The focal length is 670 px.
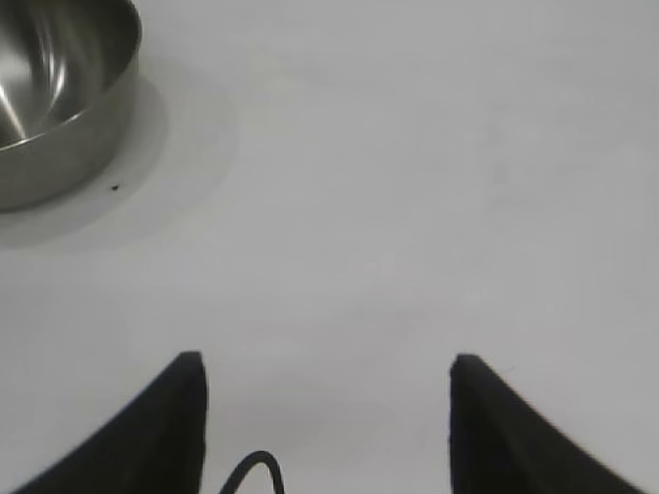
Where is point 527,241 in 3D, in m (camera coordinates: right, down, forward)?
(0.119, -0.004, 0.403)

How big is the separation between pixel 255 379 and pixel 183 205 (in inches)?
5.31

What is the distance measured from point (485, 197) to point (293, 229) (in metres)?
0.124

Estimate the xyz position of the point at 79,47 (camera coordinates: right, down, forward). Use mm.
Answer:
(-173, -138, 464)

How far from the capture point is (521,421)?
0.097m

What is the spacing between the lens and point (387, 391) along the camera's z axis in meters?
0.342

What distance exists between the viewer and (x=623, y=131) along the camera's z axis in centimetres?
46.4

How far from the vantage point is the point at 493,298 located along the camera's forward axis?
0.378m

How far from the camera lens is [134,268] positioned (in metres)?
0.396

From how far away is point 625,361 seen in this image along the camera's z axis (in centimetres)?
35.1

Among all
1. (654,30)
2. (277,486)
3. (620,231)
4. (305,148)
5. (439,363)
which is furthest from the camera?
(654,30)

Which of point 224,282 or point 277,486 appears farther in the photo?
point 224,282

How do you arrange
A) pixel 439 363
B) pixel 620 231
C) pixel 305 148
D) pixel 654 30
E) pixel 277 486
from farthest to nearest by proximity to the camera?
pixel 654 30 → pixel 305 148 → pixel 620 231 → pixel 439 363 → pixel 277 486

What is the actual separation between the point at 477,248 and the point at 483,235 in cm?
1.1

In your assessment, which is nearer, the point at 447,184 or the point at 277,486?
the point at 277,486

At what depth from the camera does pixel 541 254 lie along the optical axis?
1.303ft

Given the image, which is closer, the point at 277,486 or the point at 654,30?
the point at 277,486

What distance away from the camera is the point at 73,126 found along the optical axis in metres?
0.357

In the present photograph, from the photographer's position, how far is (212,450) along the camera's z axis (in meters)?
0.325

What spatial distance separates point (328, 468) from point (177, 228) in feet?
0.582

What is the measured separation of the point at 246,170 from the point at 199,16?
19.7cm

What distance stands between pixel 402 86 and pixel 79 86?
0.232m

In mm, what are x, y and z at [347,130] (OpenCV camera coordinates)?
(12, -83, 471)
